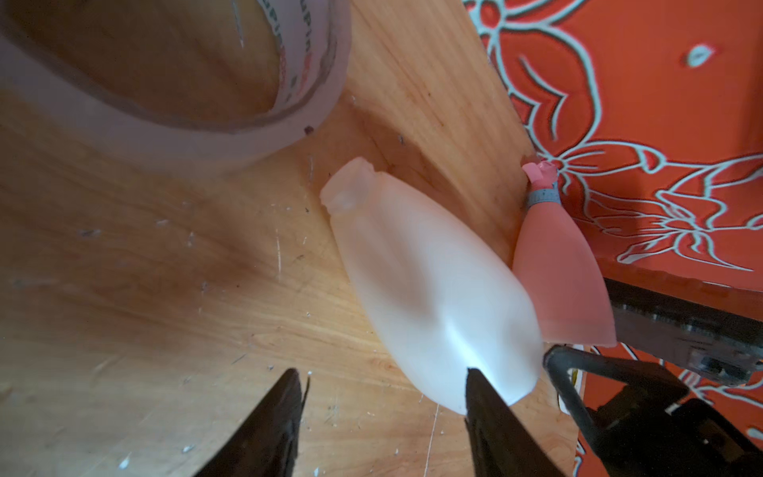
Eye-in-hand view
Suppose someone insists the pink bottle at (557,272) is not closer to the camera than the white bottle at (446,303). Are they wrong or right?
Right.

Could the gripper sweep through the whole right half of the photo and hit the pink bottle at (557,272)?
Yes.

